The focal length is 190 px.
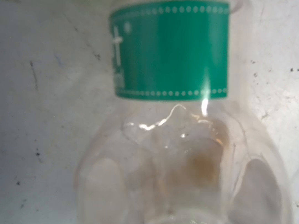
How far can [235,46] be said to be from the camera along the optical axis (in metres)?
0.083

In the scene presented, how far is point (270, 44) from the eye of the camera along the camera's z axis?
0.080 m

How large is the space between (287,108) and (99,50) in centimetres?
9.8

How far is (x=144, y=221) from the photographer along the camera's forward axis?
0.101 m

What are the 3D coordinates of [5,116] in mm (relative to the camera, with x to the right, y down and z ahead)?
(-72, 2, 112)

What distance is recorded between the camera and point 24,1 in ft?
0.320

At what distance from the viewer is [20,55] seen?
10.3cm

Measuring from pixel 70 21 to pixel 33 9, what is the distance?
0.055 feet

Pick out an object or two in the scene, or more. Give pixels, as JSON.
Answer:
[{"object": "clear plastic bottle", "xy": [171, 48]}]

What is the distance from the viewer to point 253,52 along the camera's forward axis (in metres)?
0.082

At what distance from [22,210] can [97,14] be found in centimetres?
11.2

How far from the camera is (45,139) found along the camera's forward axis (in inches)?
4.37

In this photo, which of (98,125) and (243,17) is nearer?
(243,17)

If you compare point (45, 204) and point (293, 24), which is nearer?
point (293, 24)

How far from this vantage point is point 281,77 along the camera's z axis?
0.269 feet

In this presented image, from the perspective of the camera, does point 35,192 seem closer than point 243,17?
No

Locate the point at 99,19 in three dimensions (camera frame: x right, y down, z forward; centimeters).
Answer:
(-2.2, -4.0, 9.3)
